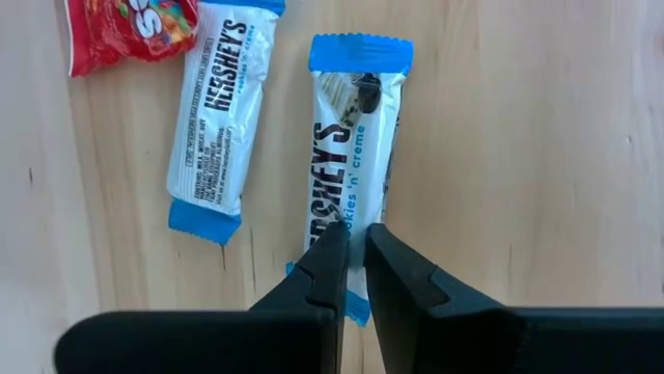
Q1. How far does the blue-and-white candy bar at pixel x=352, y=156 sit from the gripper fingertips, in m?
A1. Something like 0.028 metres.

